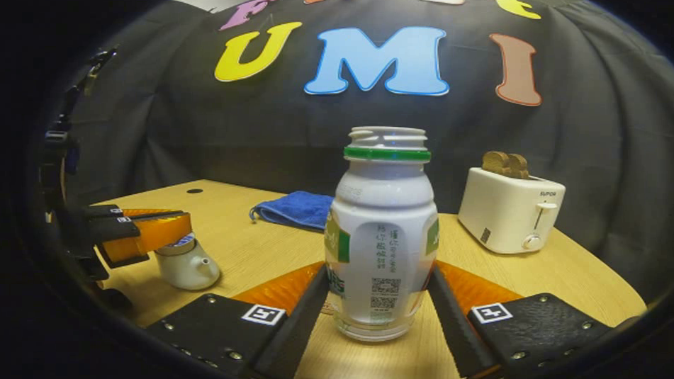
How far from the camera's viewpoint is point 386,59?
489mm

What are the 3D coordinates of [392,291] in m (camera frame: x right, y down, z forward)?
(0.028, 0.061, 0.110)

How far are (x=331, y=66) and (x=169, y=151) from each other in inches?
25.96

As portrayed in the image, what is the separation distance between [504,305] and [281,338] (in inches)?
3.52

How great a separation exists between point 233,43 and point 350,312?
91.4cm

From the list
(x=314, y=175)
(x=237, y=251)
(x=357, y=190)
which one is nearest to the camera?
(x=357, y=190)

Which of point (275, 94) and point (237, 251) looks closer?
point (237, 251)

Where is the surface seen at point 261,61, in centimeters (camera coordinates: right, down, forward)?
(-24.3, -45.4, 60.0)

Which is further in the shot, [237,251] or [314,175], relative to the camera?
[314,175]

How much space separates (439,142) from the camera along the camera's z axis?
51.0 centimetres

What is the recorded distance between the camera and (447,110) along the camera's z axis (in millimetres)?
482

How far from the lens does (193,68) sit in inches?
24.97

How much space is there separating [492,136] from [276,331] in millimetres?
594

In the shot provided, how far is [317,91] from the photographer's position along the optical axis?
56.9cm

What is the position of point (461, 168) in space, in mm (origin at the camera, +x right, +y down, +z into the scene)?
(299, -60, 507)

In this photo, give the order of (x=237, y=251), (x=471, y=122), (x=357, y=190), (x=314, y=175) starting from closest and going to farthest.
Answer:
1. (x=357, y=190)
2. (x=237, y=251)
3. (x=471, y=122)
4. (x=314, y=175)

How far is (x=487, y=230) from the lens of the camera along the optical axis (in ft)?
1.094

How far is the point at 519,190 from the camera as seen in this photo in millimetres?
266

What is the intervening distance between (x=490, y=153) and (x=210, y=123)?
822 millimetres

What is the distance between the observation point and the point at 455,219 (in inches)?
19.13

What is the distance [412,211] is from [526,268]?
0.316 meters

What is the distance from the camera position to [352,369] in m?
0.124

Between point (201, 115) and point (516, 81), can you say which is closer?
point (516, 81)
